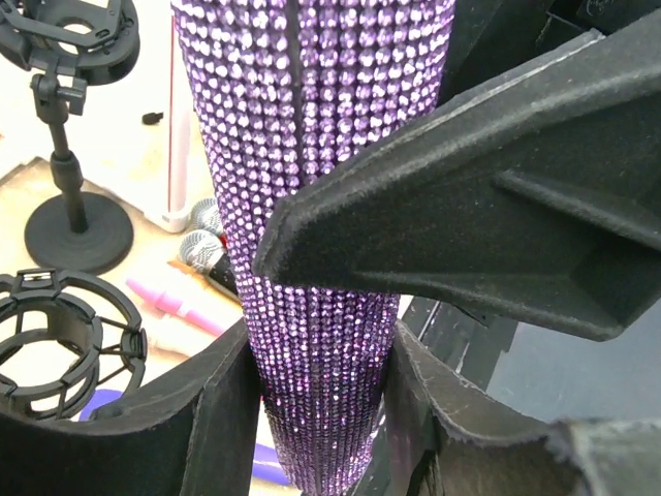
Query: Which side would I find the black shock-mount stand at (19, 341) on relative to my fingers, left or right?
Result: Left.
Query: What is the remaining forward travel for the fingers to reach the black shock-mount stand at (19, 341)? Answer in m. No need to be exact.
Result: About 0.03 meters.
